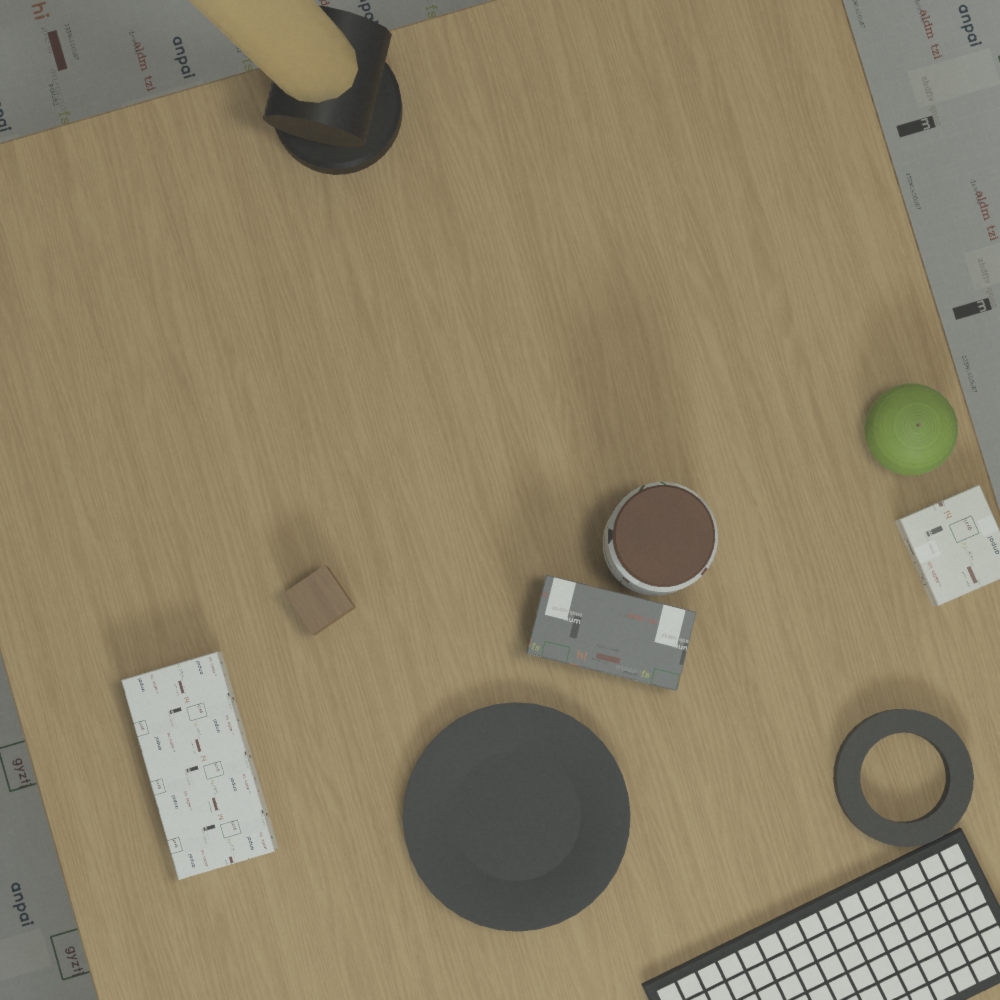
direct distance the jar at x=660, y=539–the box at x=199, y=765 (centimetres)	43
the plate at x=516, y=816 distance from viewpoint (centimetres)	217
est. distance the point at x=614, y=660 to the plate at x=516, y=816 (centimetres)	17
the jar at x=660, y=539 range from camera (centimetres)	205
the box at x=199, y=765 z-depth (centimetres)	214
